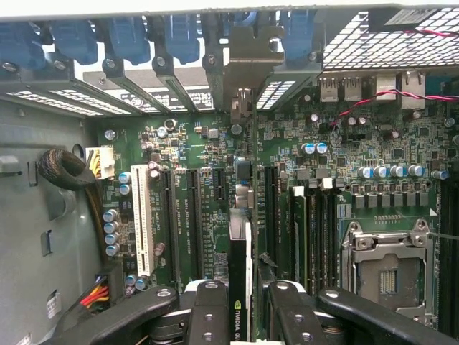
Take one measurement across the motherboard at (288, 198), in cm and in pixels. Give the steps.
Physical span ≈ 27.5 cm
Edge pixels: (105, 181), (441, 213)
Span in the image = √((441 - 105)² + (213 - 181)²) = 338 px
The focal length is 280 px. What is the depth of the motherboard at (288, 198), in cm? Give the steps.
Distance = focal length · physical span / span in the image = 280 · 27.5 / 338 = 22.8 cm
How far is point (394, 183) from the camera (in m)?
0.226
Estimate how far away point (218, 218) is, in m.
0.229
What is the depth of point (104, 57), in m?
0.113
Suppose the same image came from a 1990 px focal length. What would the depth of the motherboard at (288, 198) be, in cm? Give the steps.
Distance = focal length · physical span / span in the image = 1990 · 27.5 / 338 = 161.9 cm
